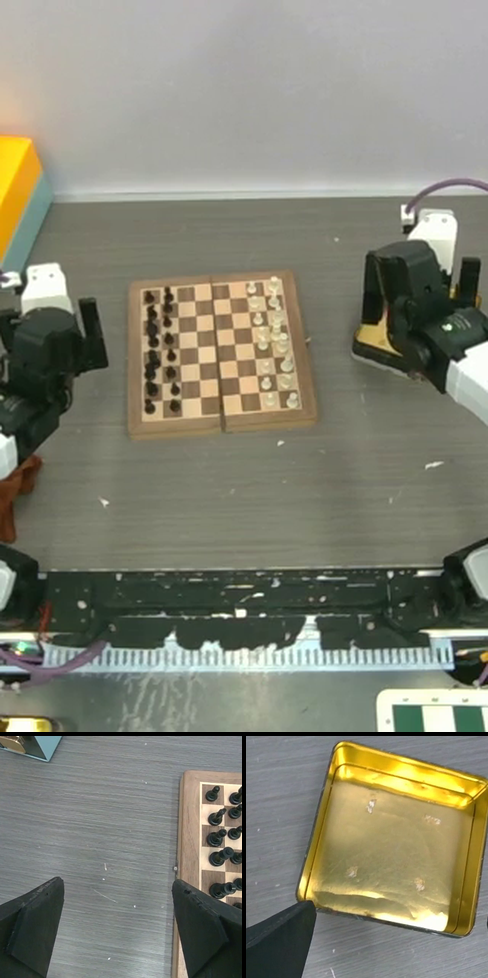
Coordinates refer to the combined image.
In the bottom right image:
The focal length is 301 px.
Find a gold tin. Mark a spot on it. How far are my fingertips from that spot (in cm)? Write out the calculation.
Where the fingertips would meet: at (398, 909), depth: about 14.9 cm
Gold tin: at (391, 841), depth: about 34.0 cm
Ahead = object depth - fingertip depth = 34.0 - 14.9 = 19.1 cm
Right of the fingertips: about -1.1 cm
Down from the fingertips: about -5.3 cm
Distance = sqrt(ahead^2 + right^2 + down^2) = sqrt(19.1^2 + (-1.1)^2 + (-5.3)^2) = 19.9 cm
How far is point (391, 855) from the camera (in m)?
0.337
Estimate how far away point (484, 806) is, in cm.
32.8
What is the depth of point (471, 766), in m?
0.374
